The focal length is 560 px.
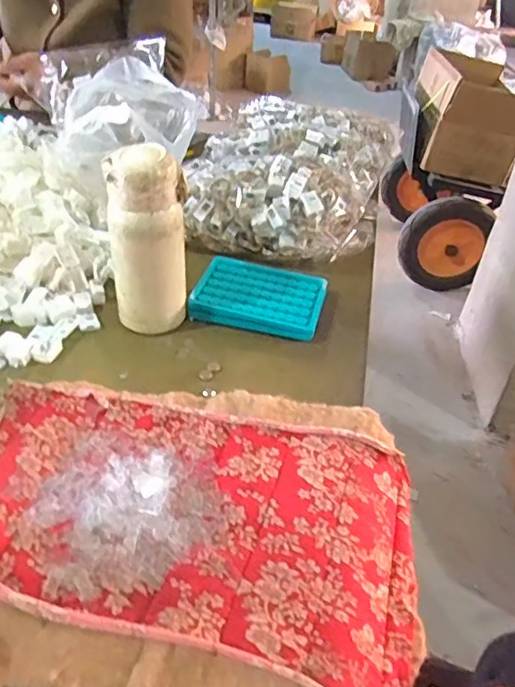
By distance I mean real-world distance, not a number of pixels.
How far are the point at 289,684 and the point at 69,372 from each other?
313 millimetres

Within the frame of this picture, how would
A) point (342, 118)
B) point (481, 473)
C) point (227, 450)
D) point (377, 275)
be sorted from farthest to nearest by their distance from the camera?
1. point (377, 275)
2. point (481, 473)
3. point (342, 118)
4. point (227, 450)

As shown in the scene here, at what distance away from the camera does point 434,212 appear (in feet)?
5.58

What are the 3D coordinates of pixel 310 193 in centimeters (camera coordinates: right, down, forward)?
(6.1, -17.1, 62.2)

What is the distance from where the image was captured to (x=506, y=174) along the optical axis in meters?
1.71

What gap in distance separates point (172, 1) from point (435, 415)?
1.13 meters

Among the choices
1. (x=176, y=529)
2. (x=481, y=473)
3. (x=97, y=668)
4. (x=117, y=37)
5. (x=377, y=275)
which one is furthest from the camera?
(x=377, y=275)

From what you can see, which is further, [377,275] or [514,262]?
[377,275]

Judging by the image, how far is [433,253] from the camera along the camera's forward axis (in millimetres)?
1781

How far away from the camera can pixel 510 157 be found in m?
1.69

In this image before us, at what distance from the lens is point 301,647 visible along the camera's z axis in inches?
13.10

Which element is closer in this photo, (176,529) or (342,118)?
(176,529)

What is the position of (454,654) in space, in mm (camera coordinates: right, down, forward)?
(341, 534, 981)

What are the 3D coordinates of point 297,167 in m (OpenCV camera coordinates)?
(0.047, -0.210, 0.651)

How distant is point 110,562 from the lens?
1.204ft

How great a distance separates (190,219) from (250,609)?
435mm

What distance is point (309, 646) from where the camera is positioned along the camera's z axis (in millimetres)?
333

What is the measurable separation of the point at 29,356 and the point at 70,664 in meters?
0.28

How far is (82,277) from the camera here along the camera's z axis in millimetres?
597

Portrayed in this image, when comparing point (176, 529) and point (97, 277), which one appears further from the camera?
point (97, 277)

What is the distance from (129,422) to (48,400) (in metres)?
0.07

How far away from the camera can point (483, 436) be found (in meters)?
1.38

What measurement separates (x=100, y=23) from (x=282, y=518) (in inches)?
39.37
